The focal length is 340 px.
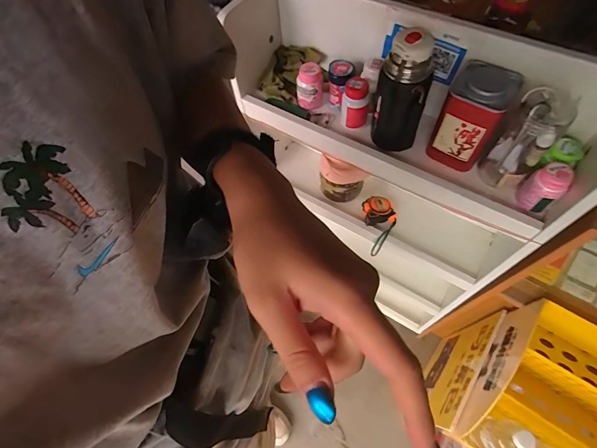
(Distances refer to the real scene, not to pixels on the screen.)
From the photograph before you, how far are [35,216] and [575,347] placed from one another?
90.2 cm

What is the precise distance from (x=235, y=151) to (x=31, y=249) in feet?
0.42

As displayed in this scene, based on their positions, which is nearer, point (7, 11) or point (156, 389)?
point (7, 11)

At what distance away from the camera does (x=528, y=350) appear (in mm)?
641

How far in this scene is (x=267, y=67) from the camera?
66.0 cm

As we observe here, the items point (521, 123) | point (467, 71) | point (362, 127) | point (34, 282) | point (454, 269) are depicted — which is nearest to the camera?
point (34, 282)

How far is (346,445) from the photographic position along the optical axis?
105.3 centimetres

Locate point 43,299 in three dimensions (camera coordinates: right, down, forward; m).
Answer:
(-0.114, 0.034, 0.151)

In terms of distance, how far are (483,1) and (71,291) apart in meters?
0.80

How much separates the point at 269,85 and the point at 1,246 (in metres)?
0.59

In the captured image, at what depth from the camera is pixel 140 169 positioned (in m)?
0.17

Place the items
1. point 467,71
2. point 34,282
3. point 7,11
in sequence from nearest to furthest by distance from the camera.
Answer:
point 7,11, point 34,282, point 467,71

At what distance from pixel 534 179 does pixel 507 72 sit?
0.15m

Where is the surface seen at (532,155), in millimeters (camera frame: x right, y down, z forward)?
(335, -98, 482)

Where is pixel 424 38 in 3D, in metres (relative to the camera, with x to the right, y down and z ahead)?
(0.164, -0.241, 0.438)

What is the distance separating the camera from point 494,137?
19.13 inches

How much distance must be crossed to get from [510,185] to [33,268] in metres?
0.59

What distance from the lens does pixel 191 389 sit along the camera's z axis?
269mm

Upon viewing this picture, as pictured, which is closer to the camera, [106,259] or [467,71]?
[106,259]

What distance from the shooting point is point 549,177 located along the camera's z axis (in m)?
0.46

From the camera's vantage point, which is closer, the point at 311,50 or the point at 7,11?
the point at 7,11

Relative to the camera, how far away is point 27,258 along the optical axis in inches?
5.58

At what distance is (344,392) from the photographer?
42.02 inches
